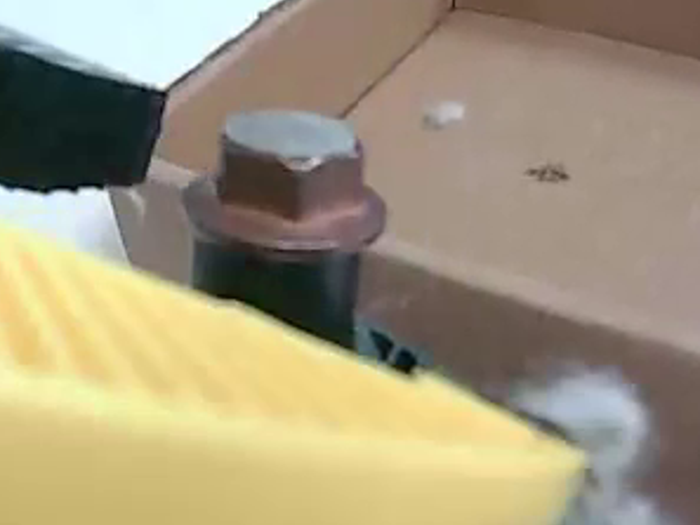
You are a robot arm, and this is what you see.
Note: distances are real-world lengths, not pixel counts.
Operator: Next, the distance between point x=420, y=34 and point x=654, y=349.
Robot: around 0.167 m
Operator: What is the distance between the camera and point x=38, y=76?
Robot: around 0.115 m
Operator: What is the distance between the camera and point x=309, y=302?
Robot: around 0.117 m
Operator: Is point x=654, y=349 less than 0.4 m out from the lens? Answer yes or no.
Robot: yes
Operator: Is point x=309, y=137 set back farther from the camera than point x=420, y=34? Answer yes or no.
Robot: no
